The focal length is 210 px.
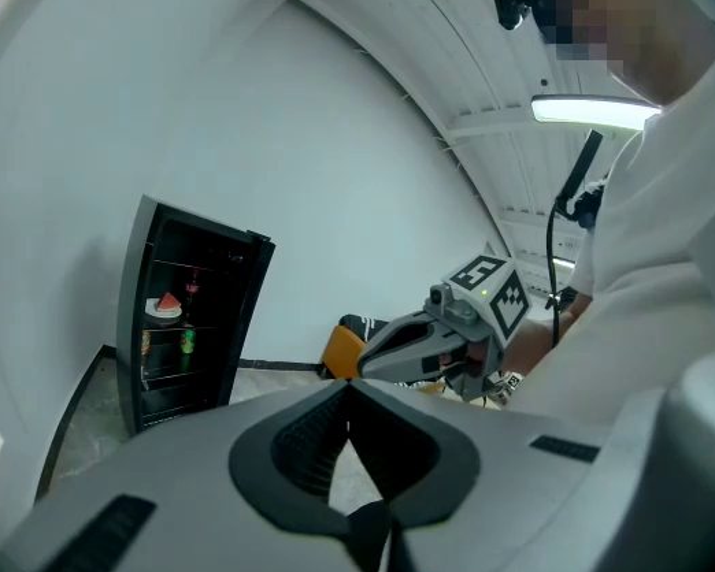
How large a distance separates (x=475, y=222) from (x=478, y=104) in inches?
62.72

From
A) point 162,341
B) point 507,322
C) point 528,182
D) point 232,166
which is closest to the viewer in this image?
point 507,322

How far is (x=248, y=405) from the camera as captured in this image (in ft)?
0.240

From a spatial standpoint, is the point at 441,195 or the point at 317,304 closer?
the point at 317,304

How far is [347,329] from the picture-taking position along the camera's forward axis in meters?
1.800

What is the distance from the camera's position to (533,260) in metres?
3.520

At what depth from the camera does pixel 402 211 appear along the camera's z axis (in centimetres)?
176.8

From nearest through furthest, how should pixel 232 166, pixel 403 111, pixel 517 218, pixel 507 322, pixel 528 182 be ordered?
1. pixel 507 322
2. pixel 232 166
3. pixel 403 111
4. pixel 528 182
5. pixel 517 218

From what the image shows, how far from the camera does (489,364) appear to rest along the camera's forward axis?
7.20 inches

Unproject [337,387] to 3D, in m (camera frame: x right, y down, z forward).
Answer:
(-0.010, 0.051, 0.097)

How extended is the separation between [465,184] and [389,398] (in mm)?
2807

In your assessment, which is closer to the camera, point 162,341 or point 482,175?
point 162,341

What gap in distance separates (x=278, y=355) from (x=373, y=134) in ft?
6.133

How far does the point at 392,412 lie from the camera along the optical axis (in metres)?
0.075

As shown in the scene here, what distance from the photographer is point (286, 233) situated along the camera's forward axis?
1.266 meters

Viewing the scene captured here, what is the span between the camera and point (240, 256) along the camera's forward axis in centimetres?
69.9

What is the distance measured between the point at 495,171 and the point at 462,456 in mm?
2962

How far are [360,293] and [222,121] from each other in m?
1.594

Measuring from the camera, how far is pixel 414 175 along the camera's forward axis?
1710 millimetres

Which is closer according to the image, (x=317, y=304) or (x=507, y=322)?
(x=507, y=322)

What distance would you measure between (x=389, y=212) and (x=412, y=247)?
0.483 metres

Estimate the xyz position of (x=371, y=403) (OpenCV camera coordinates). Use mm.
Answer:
(7, 53, 86)

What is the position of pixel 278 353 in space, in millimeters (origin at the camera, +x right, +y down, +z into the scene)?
(-625, 546, 1547)
